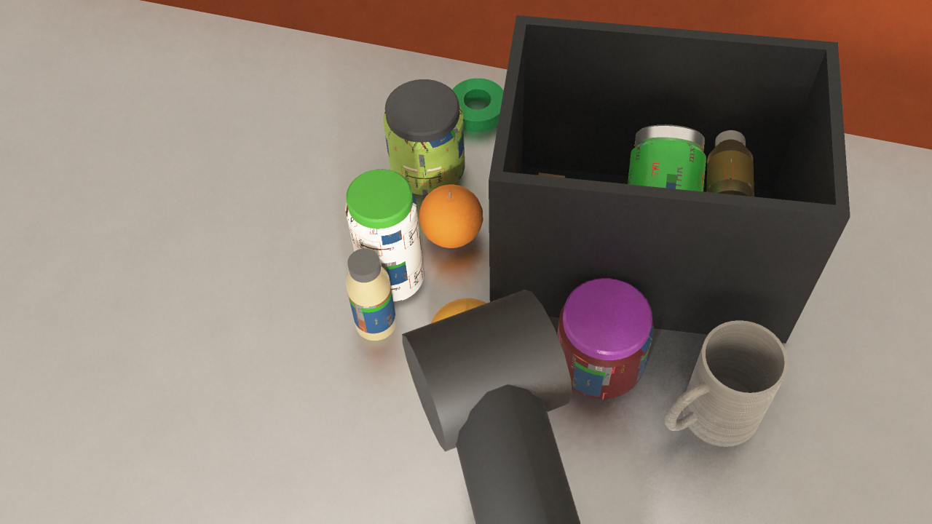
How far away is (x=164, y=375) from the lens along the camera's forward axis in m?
1.015

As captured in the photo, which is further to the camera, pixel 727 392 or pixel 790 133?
pixel 790 133

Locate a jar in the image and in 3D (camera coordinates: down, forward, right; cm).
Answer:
[605,337], at (6.8, 91.9, 12.7)

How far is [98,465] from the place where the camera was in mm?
965

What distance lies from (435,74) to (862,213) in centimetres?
51.5

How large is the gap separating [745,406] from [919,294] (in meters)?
0.291

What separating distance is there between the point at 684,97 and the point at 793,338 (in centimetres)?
26.6

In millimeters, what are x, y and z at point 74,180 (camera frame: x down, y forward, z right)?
(-93, 1153, -446)

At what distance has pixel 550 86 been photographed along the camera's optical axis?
3.375ft

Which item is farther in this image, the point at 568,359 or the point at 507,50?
the point at 507,50

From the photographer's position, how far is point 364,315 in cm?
98.8

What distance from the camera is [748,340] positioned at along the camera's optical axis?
0.925 m

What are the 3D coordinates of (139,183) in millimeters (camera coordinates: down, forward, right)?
(-89, 1147, -370)

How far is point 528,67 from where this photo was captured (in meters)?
1.009

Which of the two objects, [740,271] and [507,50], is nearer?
[740,271]

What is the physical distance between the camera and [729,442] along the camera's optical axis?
950 millimetres

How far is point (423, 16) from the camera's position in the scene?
5.292 feet

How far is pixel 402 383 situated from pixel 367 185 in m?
0.201
